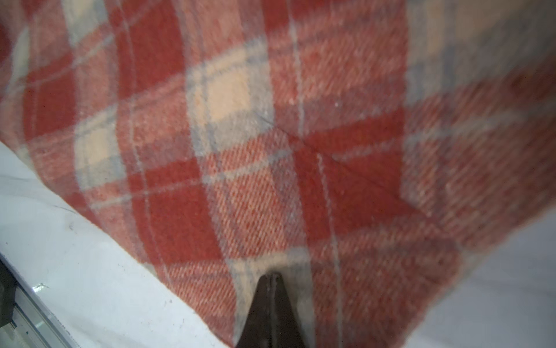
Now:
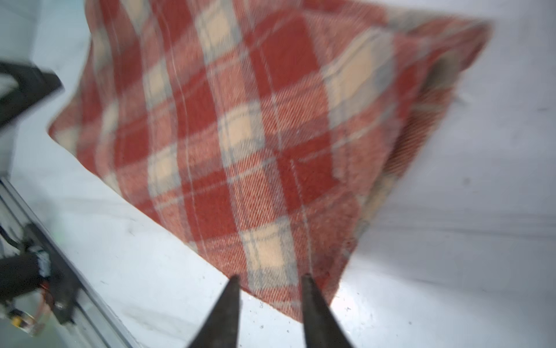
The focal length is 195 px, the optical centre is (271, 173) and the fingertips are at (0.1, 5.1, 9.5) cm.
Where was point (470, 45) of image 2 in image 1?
out of view
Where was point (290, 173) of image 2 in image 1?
[315, 178]
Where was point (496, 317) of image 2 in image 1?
out of view
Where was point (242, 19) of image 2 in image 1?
out of view
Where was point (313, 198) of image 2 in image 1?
[355, 227]
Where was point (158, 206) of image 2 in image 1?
[93, 205]
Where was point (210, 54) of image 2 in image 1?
out of view
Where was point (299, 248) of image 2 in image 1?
[321, 302]
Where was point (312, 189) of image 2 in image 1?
[353, 212]
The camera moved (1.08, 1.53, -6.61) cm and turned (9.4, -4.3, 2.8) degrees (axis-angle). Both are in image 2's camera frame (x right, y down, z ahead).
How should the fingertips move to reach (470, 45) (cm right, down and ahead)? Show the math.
Match in image 1: out of view, so can't triangulate
Depth ≈ 11.2 cm
Right of the camera ≈ 11.5 cm
Down from the camera ≈ -6.9 cm
Offset = (right, down, depth) - fingertips = (11.5, -6.9, 11.2) - (0.1, 5.1, 9.5) = (11.4, -12.0, 1.7) cm
Would closing now pinch that exact spot? no
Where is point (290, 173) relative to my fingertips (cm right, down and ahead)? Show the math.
Match in image 1: (315, 178)
Lens distortion: small
Corrected for the turn = (315, 178) rotated by (-9.4, 4.3, -2.8) degrees = (333, 208)
Shift in x = 333 - 290 = 43 px
Pixels from centre = 333 - 271 = 62 px
Depth = (focal length * move right - pixels from centre * move ahead) / shift = (195 * 1.08 - 62 * (-6.61)) / 43 = (210.6 - (-409.82)) / 43 = 620.42 / 43 = 14.4 cm
Right of the camera = (x - centre x) * depth / focal length = (290 - 271) * 14.4 / 195 = 1.4 cm
Down from the camera = (y - centre y) * depth / focal length = (173 - 173) * 14.4 / 195 = 0.0 cm
Offset = (right, down, depth) - fingertips = (1.4, 0.0, 14.4) - (0.1, 5.1, 9.5) = (1.3, -5.1, 4.9) cm
Would closing now pinch that exact spot? no
